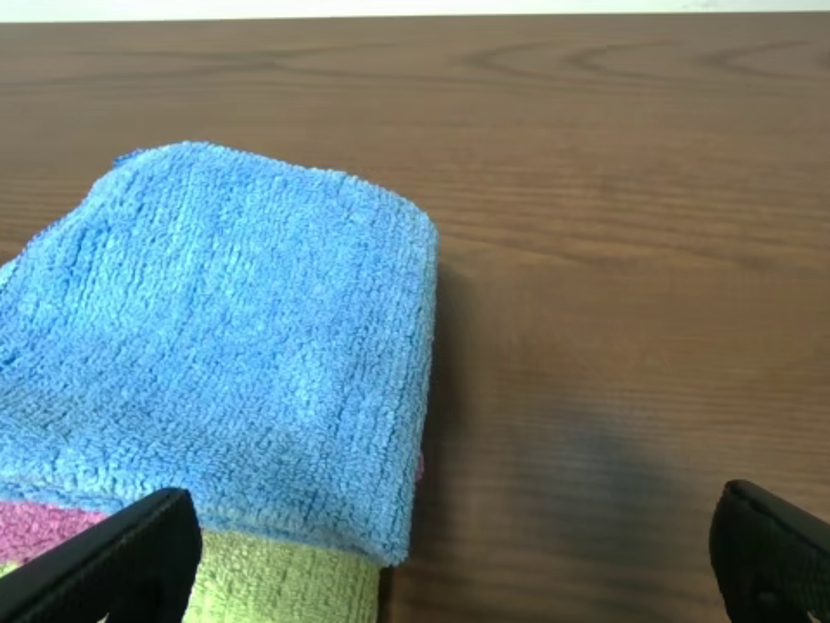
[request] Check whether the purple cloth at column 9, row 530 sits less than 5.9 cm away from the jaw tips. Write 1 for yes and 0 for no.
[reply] 0
